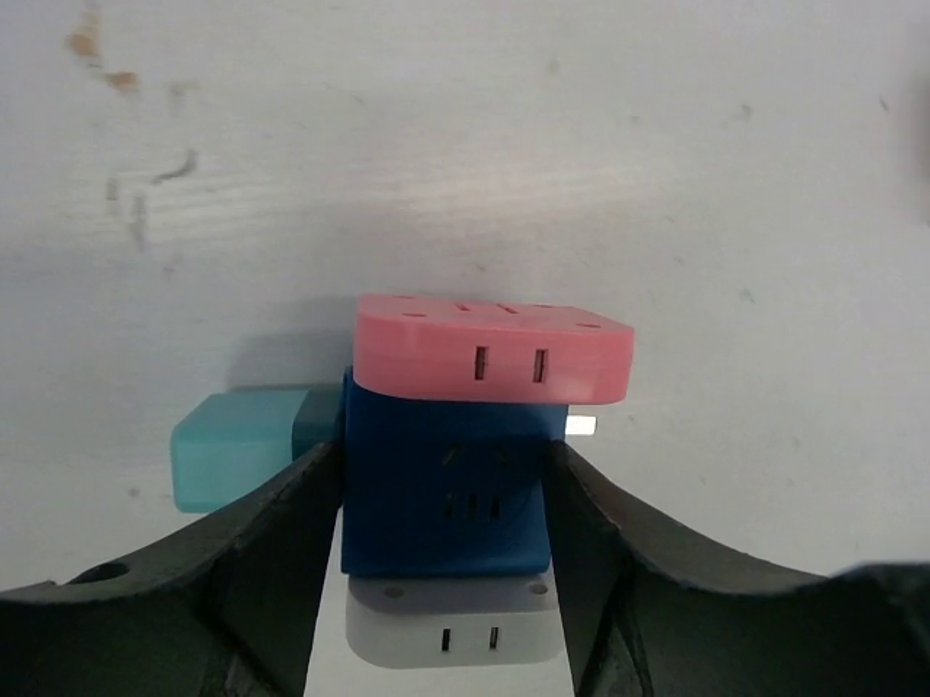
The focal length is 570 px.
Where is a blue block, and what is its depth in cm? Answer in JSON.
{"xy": [247, 434], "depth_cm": 15.0}
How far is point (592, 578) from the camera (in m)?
0.094
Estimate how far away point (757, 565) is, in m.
0.070
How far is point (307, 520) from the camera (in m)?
0.115
